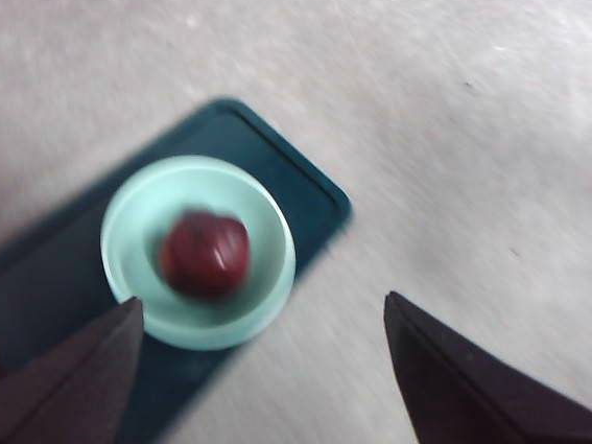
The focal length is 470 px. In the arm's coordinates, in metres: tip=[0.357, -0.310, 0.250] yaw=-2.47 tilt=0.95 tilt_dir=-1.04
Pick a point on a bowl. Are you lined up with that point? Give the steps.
Bowl: pixel (175, 185)
Spot straight below the gripper: (203, 428)
Offset right in the image: about -0.034 m
Offset up in the image: about 0.147 m
Image right, in the arm's axes = (cos(yaw), sin(yaw)) = (cos(-2.47), sin(-2.47)) = (-0.783, -0.622)
Image up, in the arm's axes = (-sin(yaw), cos(yaw)) = (0.622, -0.783)
Move = offset right * image right + offset up * image up = -0.034 * (-0.783, -0.622) + 0.147 * (0.622, -0.783) = (0.118, -0.094) m
New position = tip + move = (0.357, -0.310) + (0.118, -0.094) = (0.475, -0.404) m
Length of the move = sqrt(0.118^2 + (-0.094)^2) = 0.151 m
Lined up (within 0.02 m)? 0.151 >= 0.02, so no
